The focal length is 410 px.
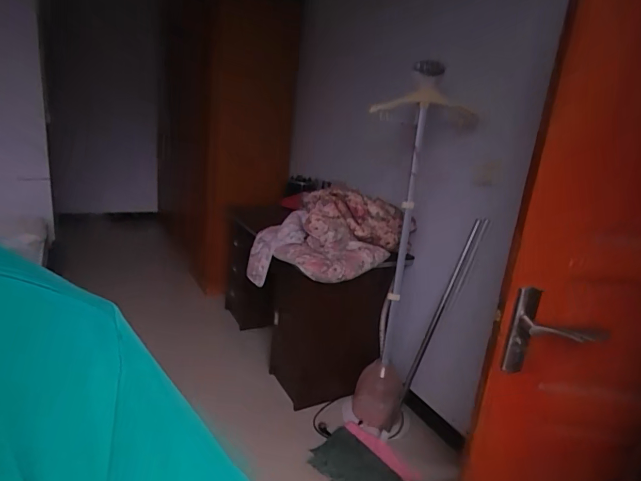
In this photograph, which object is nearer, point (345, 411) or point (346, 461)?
point (346, 461)

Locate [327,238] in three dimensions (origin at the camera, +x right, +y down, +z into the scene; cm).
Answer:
(3.2, -1.1, 186.5)

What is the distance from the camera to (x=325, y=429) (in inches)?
72.63

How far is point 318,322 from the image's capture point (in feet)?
7.30

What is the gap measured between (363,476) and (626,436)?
1023 millimetres

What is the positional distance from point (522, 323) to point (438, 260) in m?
1.15

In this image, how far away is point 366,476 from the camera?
1.59 meters

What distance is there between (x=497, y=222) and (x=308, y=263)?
2.715 ft

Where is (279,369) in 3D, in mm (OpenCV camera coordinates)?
(-217, 690, 2185)

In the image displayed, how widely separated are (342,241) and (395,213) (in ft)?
0.96

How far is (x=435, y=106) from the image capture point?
1654mm

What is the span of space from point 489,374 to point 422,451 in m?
1.14

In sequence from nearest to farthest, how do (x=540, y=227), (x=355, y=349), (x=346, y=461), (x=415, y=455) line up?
(x=540, y=227) < (x=346, y=461) < (x=415, y=455) < (x=355, y=349)

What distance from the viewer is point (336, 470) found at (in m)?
1.63

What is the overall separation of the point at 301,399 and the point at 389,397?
1.478ft

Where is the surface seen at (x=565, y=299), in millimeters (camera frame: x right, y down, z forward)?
(485, 116, 807)

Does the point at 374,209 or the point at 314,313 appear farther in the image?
the point at 314,313

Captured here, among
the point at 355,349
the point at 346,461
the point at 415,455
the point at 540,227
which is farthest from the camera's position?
the point at 355,349

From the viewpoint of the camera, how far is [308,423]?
189.9 centimetres

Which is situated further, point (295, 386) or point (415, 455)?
point (295, 386)

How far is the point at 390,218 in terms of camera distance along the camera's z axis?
193.3 centimetres

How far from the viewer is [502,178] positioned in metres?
1.71

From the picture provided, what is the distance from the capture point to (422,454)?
1.82 meters
